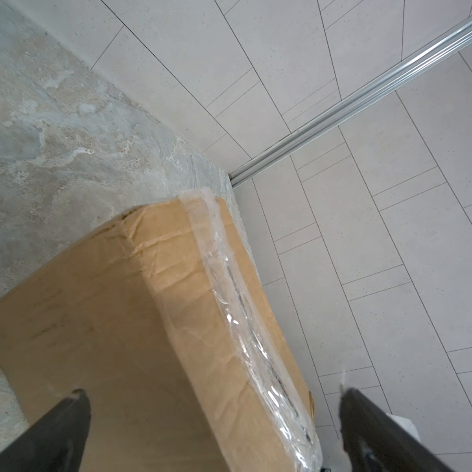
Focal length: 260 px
Question: The small brown cardboard express box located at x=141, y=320 left of the gripper?
Answer: Yes

Question: Compute the distance along the gripper's forward axis from the finger tips to the small brown cardboard express box. In cm, please.
Answer: The approach depth from the fingertips to the small brown cardboard express box is about 3.7 cm.

Question: Along the gripper frame's vertical axis, how far is the small brown cardboard express box from where the gripper points in cm?
Answer: In the gripper frame, the vertical correction needed to align with the small brown cardboard express box is 0.5 cm up.

